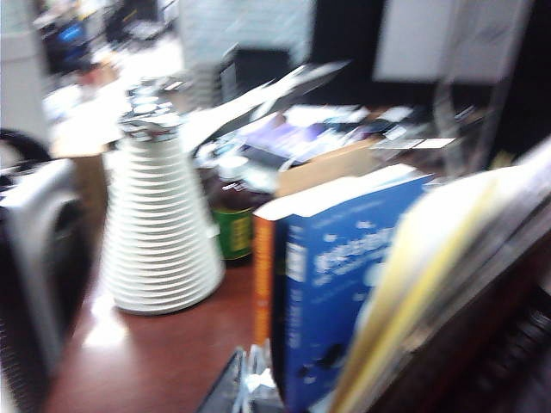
Prompt: I need to know which of the spot at <478, 134> and the spot at <207, 337> is farther from the camera.
A) the spot at <478, 134>
B) the spot at <207, 337>
Response: A) the spot at <478, 134>

Prompt: Need the camera-distance difference: the spot at <181, 204> minus the spot at <369, 258>.
A) 12.2 cm
B) 25.7 cm
C) 5.8 cm
Response: A) 12.2 cm

Prompt: Which lies at the greater depth: the spot at <283, 343> or the spot at <524, 300>?
A) the spot at <283, 343>
B) the spot at <524, 300>
Response: A) the spot at <283, 343>

Prompt: what is distance of the spot at <482, 347> to the camera
A) 8.7 cm
B) 15.4 cm
C) 27.2 cm
Response: C) 27.2 cm

